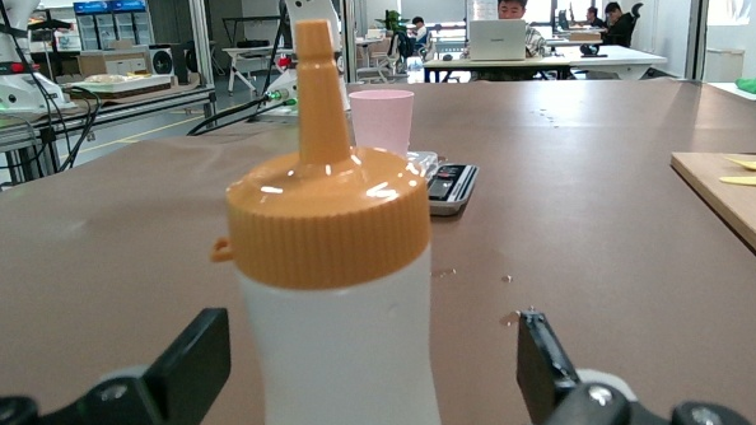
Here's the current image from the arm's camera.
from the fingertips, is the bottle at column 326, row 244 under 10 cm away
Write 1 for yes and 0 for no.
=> 1
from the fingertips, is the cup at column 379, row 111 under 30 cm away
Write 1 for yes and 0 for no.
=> 0
